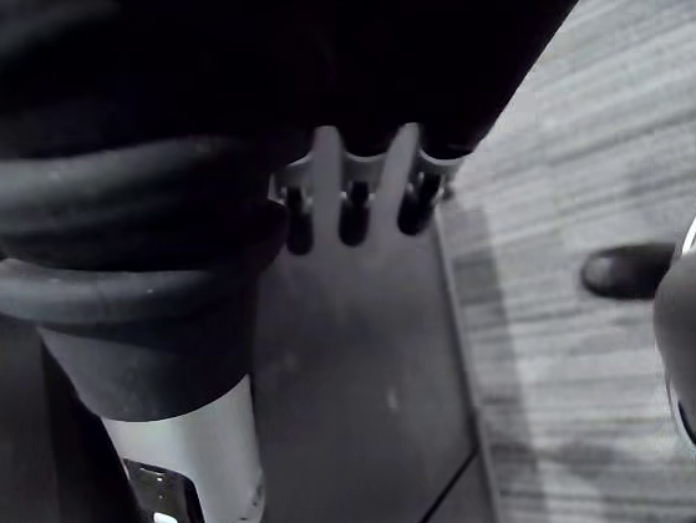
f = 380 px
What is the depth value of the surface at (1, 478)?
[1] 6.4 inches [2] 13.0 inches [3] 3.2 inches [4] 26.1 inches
3
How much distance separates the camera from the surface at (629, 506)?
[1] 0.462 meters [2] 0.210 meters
1
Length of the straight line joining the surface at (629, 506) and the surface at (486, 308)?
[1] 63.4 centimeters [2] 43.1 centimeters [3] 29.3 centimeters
3
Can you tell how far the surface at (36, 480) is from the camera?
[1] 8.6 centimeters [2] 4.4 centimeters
1
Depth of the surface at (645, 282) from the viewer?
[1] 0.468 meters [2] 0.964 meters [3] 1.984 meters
1
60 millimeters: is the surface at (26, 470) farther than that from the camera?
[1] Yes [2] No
1
